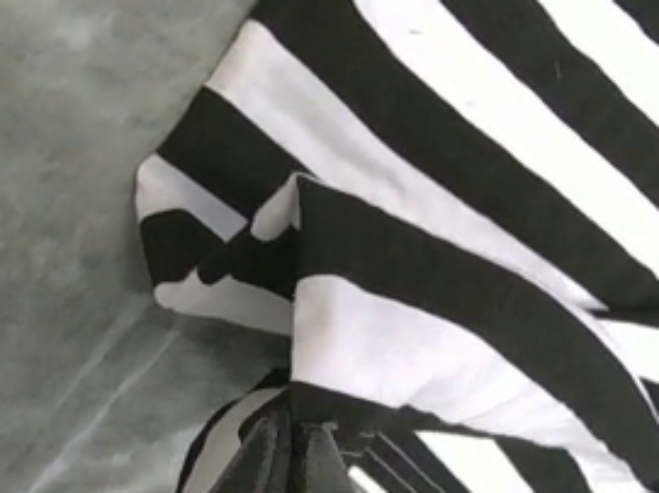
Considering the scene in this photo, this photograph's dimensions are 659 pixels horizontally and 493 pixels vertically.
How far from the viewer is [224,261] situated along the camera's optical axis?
236 millimetres

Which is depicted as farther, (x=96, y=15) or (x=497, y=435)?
(x=497, y=435)

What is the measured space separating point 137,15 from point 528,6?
0.118 metres

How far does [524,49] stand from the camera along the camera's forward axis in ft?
0.910

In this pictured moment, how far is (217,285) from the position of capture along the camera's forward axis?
0.236 metres

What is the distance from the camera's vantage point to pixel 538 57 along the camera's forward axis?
0.282m

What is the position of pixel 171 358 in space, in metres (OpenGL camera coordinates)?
(-0.040, -0.029, -0.240)

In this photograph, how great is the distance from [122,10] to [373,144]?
7.7 cm

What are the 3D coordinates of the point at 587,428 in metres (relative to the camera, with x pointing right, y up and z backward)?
(0.089, -0.063, -0.324)

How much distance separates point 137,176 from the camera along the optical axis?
221 millimetres

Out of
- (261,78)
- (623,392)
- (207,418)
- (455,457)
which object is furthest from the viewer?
(623,392)

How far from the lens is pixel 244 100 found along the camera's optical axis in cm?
23.1

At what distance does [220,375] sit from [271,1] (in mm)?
95

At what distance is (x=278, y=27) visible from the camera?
0.756ft

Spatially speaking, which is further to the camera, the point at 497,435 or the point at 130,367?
the point at 497,435

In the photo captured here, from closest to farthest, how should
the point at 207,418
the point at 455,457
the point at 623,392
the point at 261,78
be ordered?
the point at 261,78
the point at 207,418
the point at 455,457
the point at 623,392

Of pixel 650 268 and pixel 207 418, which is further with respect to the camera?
pixel 650 268

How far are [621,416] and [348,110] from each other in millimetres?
160

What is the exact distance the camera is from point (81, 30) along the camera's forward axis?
20.5 centimetres

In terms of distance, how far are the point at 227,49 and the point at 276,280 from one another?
0.192ft

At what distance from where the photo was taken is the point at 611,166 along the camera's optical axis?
31.5 cm

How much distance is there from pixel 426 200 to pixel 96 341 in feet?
0.335

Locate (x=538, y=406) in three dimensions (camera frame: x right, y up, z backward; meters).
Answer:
(0.067, -0.052, -0.302)
